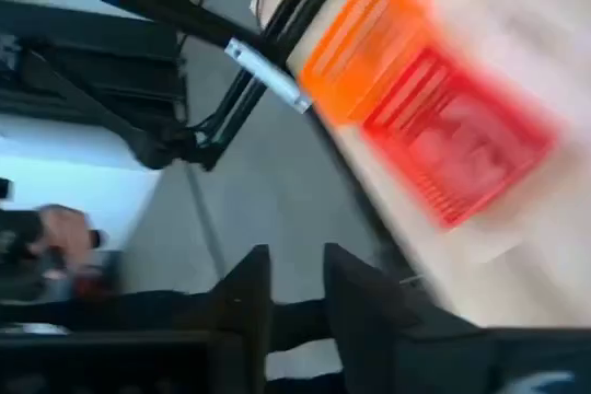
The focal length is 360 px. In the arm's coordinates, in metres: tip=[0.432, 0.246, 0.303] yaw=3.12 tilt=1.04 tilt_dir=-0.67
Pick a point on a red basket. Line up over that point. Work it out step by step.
Red basket: pixel (452, 132)
Going straight down, the gripper lands at: (578, 263)
Error right in the picture ≈ -0.085 m
Error up in the picture ≈ 0.135 m
Picture right, in the arm's axes = (cos(yaw), sin(yaw)) = (cos(3.12), sin(3.12)) = (-1.000, 0.022)
Picture up, in the arm's axes = (-sin(yaw), cos(yaw)) = (-0.022, -1.000)
Move = error right · picture right + error up · picture up = -0.085 · (-1.000, 0.022) + 0.135 · (-0.022, -1.000) = (0.082, -0.137) m
Goal = tip + move = (0.432, 0.246) + (0.082, -0.137) = (0.514, 0.109) m
Distance to move = √(0.082² + (-0.137)²) = 0.160 m
Lined up already (within 0.02 m)? 0.160 ≥ 0.02, so no
